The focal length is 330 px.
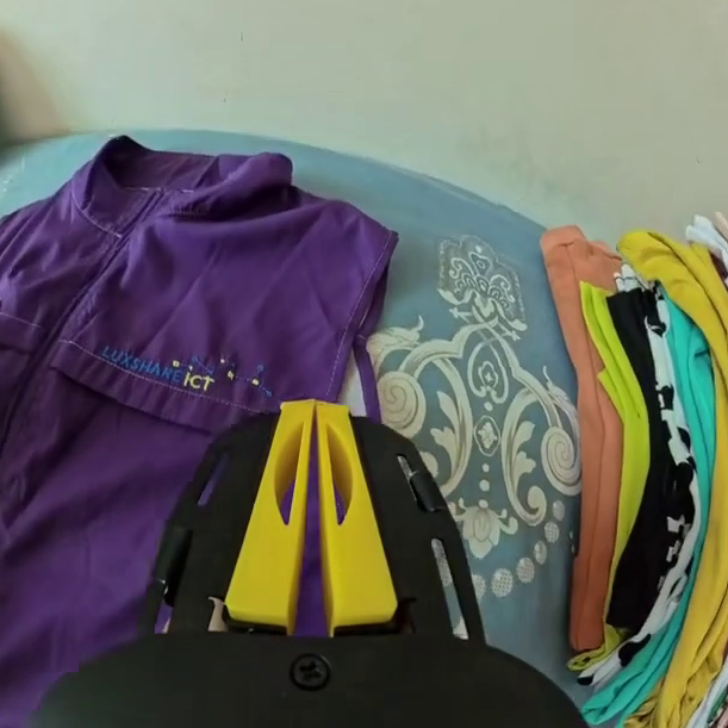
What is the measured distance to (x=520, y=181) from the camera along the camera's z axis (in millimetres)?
331

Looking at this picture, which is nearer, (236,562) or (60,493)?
(236,562)

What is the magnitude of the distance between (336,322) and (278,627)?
7.05 inches

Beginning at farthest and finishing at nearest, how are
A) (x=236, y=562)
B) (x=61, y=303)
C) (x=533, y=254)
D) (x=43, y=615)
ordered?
1. (x=533, y=254)
2. (x=61, y=303)
3. (x=43, y=615)
4. (x=236, y=562)

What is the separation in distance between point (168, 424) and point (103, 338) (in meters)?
0.072

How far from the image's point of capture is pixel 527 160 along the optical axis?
310mm

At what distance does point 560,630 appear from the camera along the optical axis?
0.154m

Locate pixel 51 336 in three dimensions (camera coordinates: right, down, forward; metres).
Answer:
(-0.193, -0.026, 0.153)

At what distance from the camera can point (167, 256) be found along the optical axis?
0.199 metres

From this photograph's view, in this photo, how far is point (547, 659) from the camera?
0.142 m

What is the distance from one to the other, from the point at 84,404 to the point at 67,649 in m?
0.142

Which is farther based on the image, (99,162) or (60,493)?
(99,162)

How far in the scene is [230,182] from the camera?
214 millimetres

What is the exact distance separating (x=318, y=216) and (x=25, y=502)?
10.28 inches

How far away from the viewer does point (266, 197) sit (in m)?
0.227

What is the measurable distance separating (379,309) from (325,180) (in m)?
0.155

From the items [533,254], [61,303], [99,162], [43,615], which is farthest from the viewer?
[533,254]

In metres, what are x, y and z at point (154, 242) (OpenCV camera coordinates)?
(-0.142, -0.090, 0.199)

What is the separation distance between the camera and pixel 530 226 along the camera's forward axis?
0.348 m

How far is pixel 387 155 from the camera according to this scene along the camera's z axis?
337mm

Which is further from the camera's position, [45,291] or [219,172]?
[219,172]

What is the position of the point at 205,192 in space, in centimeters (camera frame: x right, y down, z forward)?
(-10.8, -12.8, 21.0)
